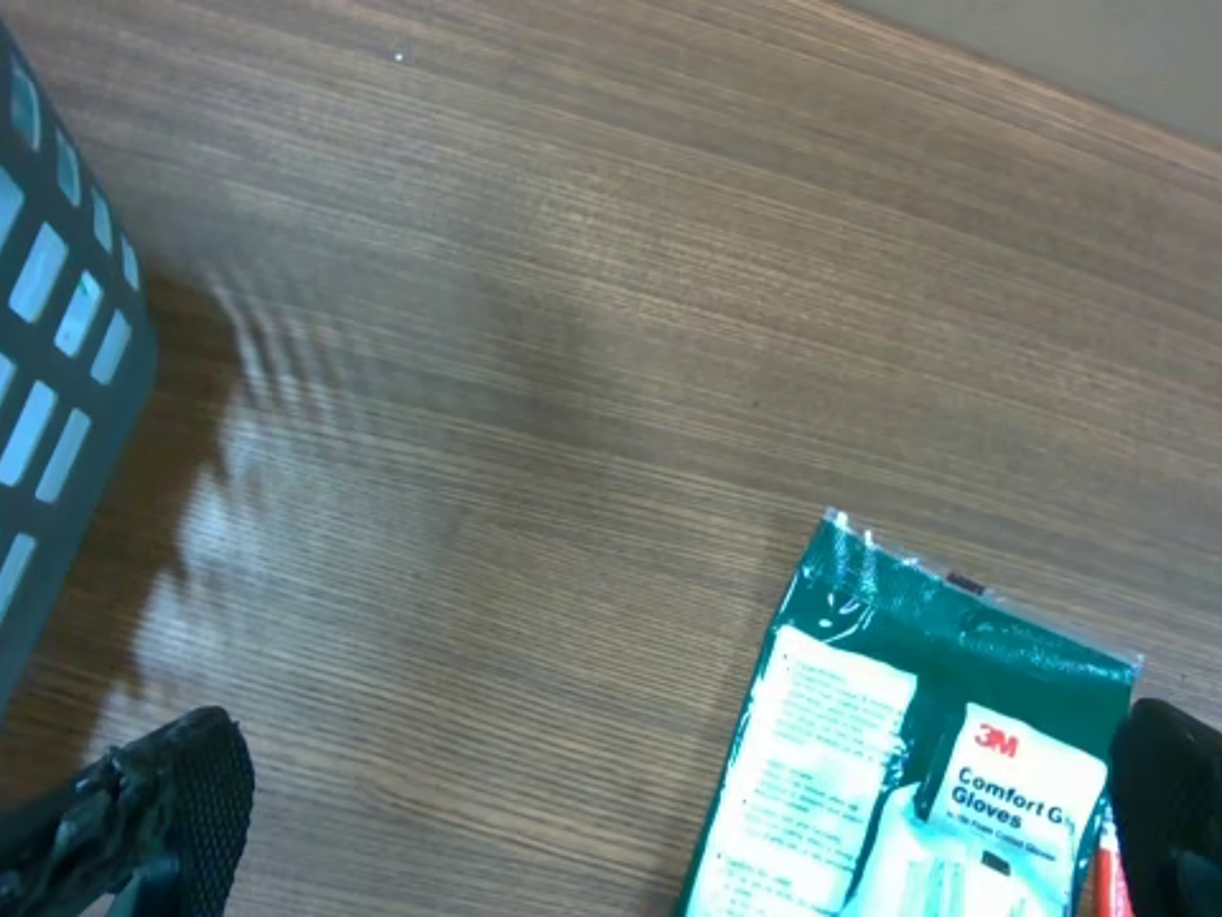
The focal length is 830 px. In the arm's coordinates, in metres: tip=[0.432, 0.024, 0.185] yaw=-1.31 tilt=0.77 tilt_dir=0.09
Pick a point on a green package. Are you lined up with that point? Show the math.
Green package: at (910, 801)
Going straight down, the gripper lands at: (581, 728)
Gap right in the image ≈ 0.111 m
Gap up in the image ≈ -0.022 m
Image right, in the arm's axes = (cos(yaw), sin(yaw)) = (cos(-1.31), sin(-1.31)) = (0.258, -0.966)
Image up, in the arm's axes = (-sin(yaw), cos(yaw)) = (0.966, 0.258)
Move = gap right × image right + gap up × image up = 0.111 × (0.258, -0.966) + (-0.022) × (0.966, 0.258) = (0.007, -0.113) m
New position = tip + move = (0.432, 0.024) + (0.007, -0.113) = (0.439, -0.089) m
Length of the move = √(0.007² + (-0.113)²) = 0.113 m
Lined up (within 0.02 m)? 0.113 ≥ 0.02, so no
